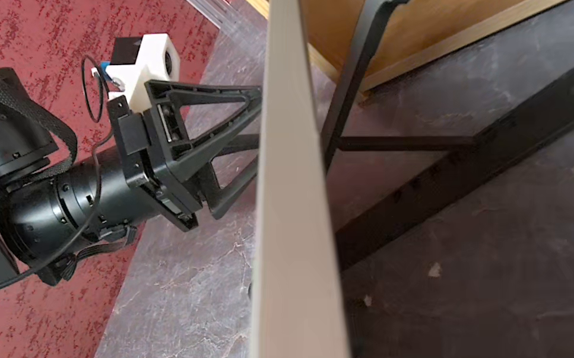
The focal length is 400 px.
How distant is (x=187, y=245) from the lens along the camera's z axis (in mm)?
485

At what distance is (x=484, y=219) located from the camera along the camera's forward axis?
221mm

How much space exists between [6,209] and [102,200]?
6.9 centimetres

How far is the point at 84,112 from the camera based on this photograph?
665 mm

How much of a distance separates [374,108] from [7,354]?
601 mm

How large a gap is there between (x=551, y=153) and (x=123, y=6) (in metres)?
0.720

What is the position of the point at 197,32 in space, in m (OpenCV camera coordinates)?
(-0.176, -0.262, 0.823)

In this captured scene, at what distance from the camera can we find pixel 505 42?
26.9 centimetres

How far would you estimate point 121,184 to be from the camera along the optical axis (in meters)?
0.276

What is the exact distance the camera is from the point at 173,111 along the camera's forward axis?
275 millimetres

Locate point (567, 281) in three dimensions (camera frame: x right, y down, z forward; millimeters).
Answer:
(127, 44, 179)

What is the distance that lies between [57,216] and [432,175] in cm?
25.4

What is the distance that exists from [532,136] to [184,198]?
0.216 metres

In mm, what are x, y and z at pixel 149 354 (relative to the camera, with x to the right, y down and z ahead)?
(-159, 191, 440)

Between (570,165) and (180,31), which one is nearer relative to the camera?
(570,165)

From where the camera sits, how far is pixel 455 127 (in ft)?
0.876

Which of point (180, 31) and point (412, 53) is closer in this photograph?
point (412, 53)

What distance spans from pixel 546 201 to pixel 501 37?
0.119 metres

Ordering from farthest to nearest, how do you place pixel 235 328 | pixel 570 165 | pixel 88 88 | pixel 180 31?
pixel 180 31 > pixel 88 88 > pixel 235 328 > pixel 570 165

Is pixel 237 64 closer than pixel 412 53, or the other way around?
pixel 412 53

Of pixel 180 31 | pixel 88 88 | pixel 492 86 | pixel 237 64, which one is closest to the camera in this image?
pixel 492 86

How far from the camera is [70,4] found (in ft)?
2.224

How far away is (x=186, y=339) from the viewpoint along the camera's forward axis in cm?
39.4
